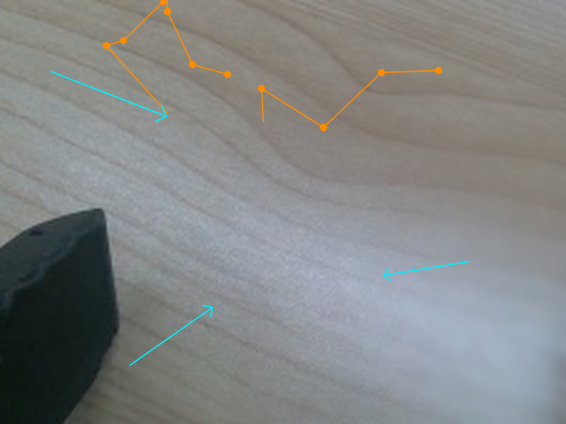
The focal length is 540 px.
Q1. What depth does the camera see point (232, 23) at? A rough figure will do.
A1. Around 129 millimeters.

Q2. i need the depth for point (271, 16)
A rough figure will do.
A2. It's roughly 129 millimeters from the lens.

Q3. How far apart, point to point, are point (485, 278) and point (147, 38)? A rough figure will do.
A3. Looks like 93 millimeters.

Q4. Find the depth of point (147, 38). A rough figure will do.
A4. 129 millimeters or so.

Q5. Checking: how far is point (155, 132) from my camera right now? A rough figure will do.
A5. Roughly 117 millimeters.

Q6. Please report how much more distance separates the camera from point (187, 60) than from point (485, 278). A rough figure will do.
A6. It's 27 millimeters deeper.

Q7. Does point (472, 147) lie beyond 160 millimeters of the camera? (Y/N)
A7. N

